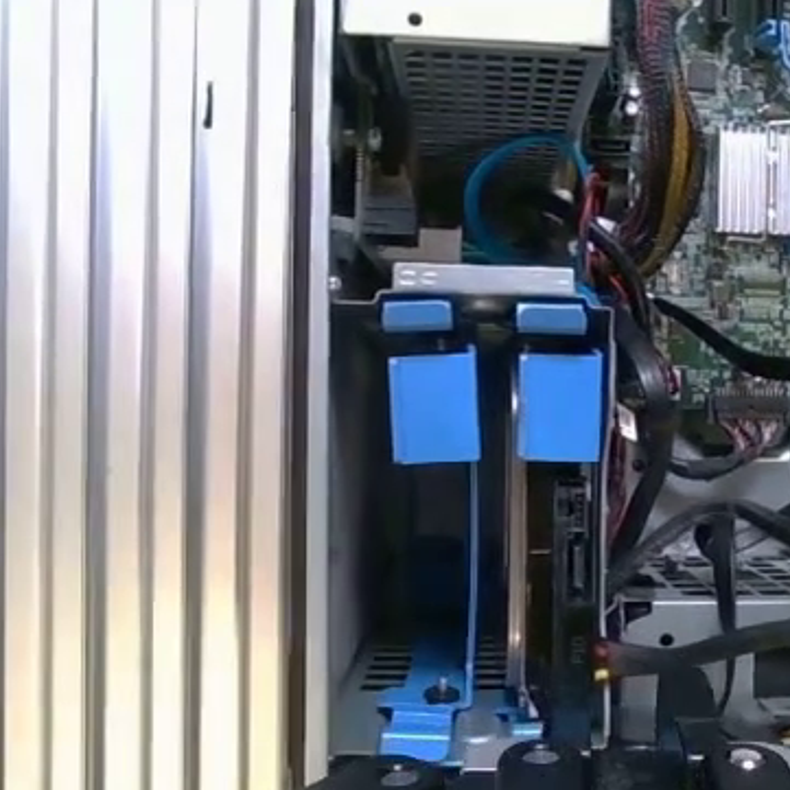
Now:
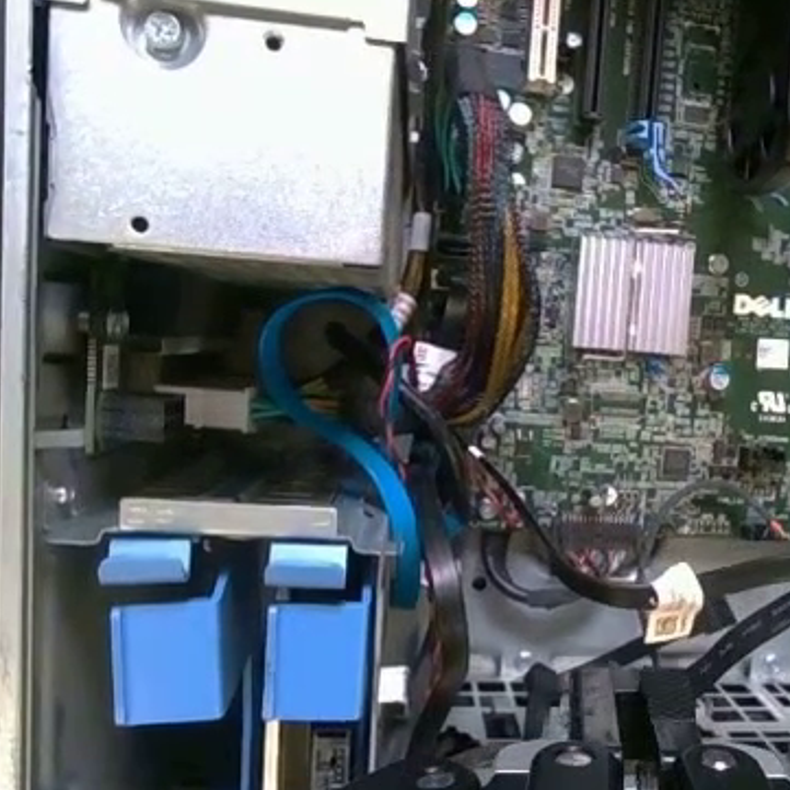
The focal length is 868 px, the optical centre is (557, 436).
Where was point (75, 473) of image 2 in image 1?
[341, 267]
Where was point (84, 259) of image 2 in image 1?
[351, 81]
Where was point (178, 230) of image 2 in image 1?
[444, 24]
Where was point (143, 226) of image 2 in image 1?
[417, 21]
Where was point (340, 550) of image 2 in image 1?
[577, 307]
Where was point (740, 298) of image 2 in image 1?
out of view
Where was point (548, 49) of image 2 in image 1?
out of view
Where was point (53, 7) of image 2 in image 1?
out of view
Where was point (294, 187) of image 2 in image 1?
out of view
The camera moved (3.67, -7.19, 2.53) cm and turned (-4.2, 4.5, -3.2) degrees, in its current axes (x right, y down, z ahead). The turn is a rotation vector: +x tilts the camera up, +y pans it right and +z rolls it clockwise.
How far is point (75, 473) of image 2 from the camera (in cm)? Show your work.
Same point in image 1: (341, 267)
Lens distortion: small
Corrected for the turn = (341, 267) rotated by (4.2, -4.5, 3.2) degrees = (274, 181)
Parallax in y = 181 - 473 = -292 px
Pixels from centre = 181 - 436 = -255 px
Depth = (focal length * move down - pixels from centre * move ahead) / parallax = (868 * (-7.19) - (-255) * 2.53) / (-292) = (-6240.92 - (-645.15)) / (-292) = -5595.77 / (-292) = 19.2 cm
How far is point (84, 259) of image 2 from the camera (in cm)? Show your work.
Same point in image 1: (351, 81)
Lens distortion: small
Corrected for the turn = (351, 81) rotated by (4.2, -4.5, 3.2) degrees = (292, -18)
Parallax in y = -18 - 259 = -277 px
Pixels from centre = -18 - 436 = -454 px
Depth = (focal length * move down - pixels from centre * move ahead) / parallax = (868 * (-7.19) - (-454) * 2.53) / (-277) = (-6240.92 - (-1148.62)) / (-277) = -5092.3 / (-277) = 18.4 cm
